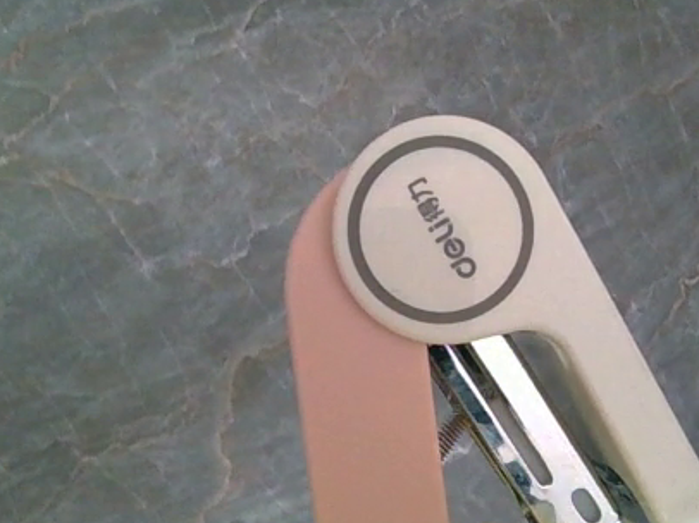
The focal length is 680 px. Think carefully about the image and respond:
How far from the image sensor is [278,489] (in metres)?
0.231

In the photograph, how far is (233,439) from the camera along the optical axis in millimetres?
225

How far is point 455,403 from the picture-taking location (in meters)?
0.086

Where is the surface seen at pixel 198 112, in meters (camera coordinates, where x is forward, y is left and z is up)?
(0.223, 0.047, 0.047)

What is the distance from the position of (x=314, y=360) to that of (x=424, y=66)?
200 mm

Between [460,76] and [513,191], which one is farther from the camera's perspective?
[460,76]

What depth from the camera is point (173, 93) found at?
220mm

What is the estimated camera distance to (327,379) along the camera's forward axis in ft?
0.250

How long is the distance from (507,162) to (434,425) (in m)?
0.031

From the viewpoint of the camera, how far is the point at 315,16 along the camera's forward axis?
0.784 ft

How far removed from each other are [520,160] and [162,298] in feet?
0.531

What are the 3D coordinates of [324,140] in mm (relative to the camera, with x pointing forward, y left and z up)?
(240, 8, 41)

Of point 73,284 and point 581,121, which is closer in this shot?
point 73,284

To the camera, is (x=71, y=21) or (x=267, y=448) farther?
(x=267, y=448)

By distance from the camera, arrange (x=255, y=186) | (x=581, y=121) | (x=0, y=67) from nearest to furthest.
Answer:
1. (x=0, y=67)
2. (x=255, y=186)
3. (x=581, y=121)

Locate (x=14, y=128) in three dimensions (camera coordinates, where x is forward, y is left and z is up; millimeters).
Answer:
(202, 95, 37)

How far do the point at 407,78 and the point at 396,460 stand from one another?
0.199 meters

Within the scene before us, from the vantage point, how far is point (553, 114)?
28.1 centimetres

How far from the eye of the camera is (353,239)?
0.075 m

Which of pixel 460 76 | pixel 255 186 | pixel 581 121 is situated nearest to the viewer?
pixel 255 186

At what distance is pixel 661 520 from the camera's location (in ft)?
0.245

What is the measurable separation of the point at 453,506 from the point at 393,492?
7.89 inches

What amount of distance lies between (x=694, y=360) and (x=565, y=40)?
0.163 metres
